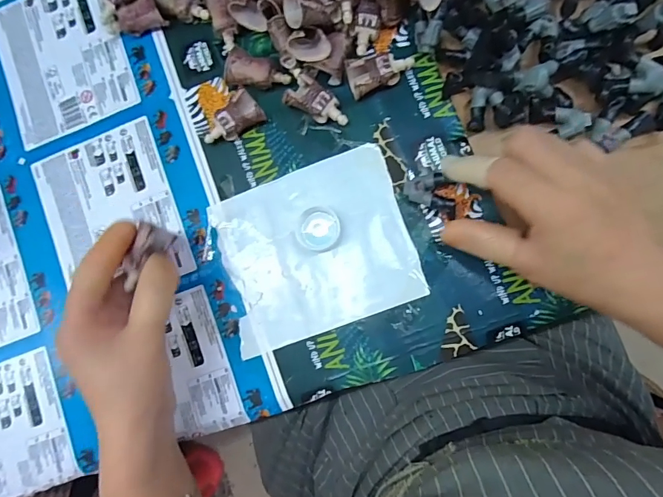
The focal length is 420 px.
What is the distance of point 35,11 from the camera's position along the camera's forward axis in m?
0.359

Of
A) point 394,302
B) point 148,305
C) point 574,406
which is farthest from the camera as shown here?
point 574,406

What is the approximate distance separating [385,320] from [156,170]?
216 millimetres

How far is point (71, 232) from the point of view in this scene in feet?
1.122

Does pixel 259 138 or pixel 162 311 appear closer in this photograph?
pixel 162 311

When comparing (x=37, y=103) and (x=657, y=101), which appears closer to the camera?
(x=657, y=101)

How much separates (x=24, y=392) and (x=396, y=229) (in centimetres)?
32.3

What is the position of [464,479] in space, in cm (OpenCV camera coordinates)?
(7.3, 12.6, 22.9)

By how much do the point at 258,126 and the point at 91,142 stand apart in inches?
5.55

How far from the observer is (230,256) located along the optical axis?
32.3cm

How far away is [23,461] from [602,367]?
1.649 ft

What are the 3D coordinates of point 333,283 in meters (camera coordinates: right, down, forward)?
(0.002, 0.026, 0.308)

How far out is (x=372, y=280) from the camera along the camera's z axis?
0.308 meters

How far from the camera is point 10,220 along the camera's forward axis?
1.138 ft

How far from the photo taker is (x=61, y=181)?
344 millimetres

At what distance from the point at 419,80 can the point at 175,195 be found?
0.689 ft

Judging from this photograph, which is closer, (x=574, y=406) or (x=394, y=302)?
(x=394, y=302)

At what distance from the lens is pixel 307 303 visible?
1.018 ft

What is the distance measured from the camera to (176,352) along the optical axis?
1.060ft

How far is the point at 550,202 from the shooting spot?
23.8 centimetres

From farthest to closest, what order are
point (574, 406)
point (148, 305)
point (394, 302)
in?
point (574, 406) → point (394, 302) → point (148, 305)

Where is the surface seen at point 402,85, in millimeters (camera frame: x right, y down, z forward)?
(54, -124, 319)

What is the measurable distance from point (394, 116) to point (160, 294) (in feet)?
0.692
